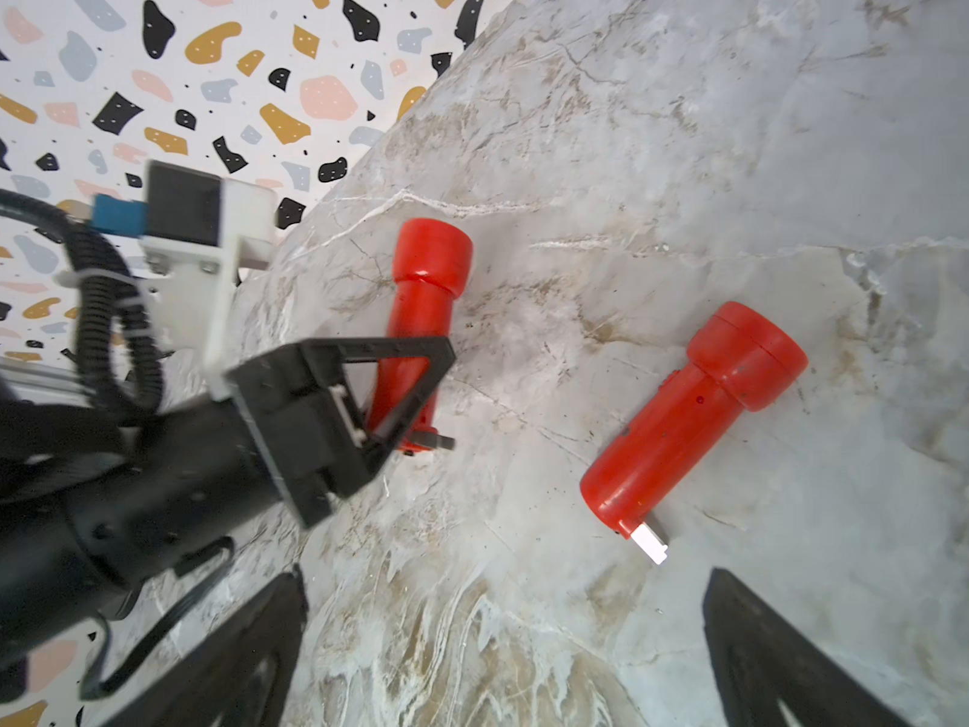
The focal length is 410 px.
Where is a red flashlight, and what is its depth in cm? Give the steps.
Location: (748, 359)
Edges: (614, 530), (769, 321)
Size in pixels = sqrt((769 - 614)^2 + (530 - 321)^2) = 260 px
Physical size: about 11.7 cm
Depth = focal length * physical size / size in pixels = 410 * 11.7 / 260 = 18.4 cm
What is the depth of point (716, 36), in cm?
28.1
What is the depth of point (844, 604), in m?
0.17
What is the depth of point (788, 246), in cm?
22.2
